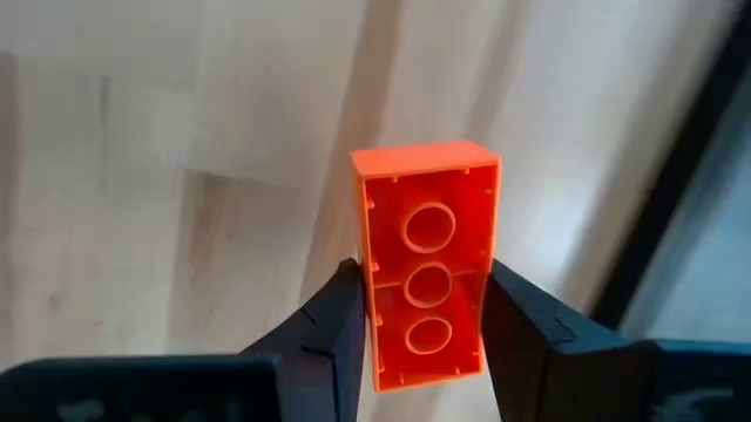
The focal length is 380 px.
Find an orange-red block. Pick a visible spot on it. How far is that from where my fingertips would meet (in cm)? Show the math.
Where the fingertips would meet: at (419, 276), depth ~ 10.9 cm
Orange-red block: at (428, 185), depth ~ 8.7 cm
Forward = object depth - fingertip depth = 8.7 - 10.9 = -2.2 cm
Right of the fingertips ~ 0.0 cm
Down from the fingertips ~ -2.5 cm
Straight-line distance = sqrt(forward**2 + right**2 + down**2) = sqrt((-2.2)**2 + 0.0**2 + (-2.5)**2) = 3.3 cm
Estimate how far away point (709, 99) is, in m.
0.15
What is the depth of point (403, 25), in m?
0.11
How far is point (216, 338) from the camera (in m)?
0.14
